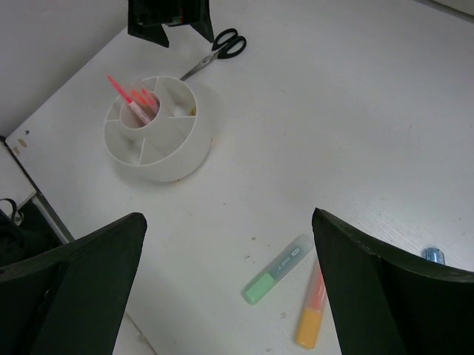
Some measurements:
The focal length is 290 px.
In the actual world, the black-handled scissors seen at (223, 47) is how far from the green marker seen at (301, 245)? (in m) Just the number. 0.391
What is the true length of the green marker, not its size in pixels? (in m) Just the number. 0.118
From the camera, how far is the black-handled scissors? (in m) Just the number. 0.553
